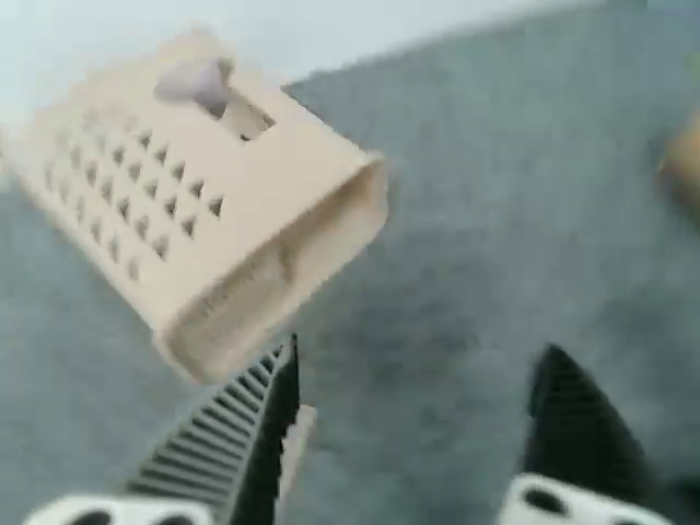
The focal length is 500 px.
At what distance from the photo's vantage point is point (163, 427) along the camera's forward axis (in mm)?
266

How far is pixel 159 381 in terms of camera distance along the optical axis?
0.913 ft

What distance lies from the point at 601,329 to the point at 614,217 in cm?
6.0

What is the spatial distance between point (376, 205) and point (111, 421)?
0.185m

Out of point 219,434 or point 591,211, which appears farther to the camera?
point 591,211

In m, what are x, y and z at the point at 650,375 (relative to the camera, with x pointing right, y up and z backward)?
(0.143, -0.054, -0.230)

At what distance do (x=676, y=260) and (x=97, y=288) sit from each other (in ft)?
1.047

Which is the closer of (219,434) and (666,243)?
(219,434)

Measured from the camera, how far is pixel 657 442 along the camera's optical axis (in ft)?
0.722

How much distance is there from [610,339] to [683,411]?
0.043m

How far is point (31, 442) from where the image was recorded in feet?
0.871

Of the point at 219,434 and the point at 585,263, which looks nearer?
the point at 219,434

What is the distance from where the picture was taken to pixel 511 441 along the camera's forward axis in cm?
22.4

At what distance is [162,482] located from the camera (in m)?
0.081

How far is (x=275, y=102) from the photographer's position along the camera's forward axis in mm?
249

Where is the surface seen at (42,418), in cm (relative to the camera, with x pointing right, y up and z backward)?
(-16.3, -8.7, -27.3)

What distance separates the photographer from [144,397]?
275 millimetres
